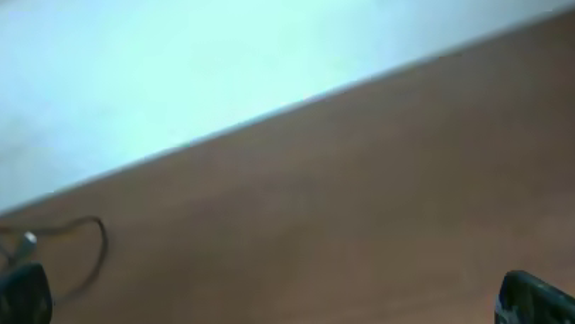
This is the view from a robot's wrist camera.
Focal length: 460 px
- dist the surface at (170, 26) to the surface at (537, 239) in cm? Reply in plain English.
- The distance of the surface at (170, 26) from the surface at (537, 239) is about 56 cm.
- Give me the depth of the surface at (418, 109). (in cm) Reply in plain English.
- The z-distance from the camera to the surface at (418, 109) is 70 cm.
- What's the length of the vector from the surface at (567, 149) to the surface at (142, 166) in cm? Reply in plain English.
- The surface at (142, 166) lies at a distance from the surface at (567, 149) of about 68 cm.
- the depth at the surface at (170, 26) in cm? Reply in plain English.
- The surface at (170, 26) is at a depth of 68 cm.
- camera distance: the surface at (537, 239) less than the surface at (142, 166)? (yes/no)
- yes
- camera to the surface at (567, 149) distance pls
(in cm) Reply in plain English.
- From the look of it, the surface at (567, 149) is 56 cm from the camera.
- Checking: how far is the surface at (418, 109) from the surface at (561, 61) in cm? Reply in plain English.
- The estimated distance from the surface at (561, 61) to the surface at (418, 109) is 21 cm.
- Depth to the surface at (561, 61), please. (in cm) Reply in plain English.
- Measured from the camera, the surface at (561, 61) is 65 cm away.
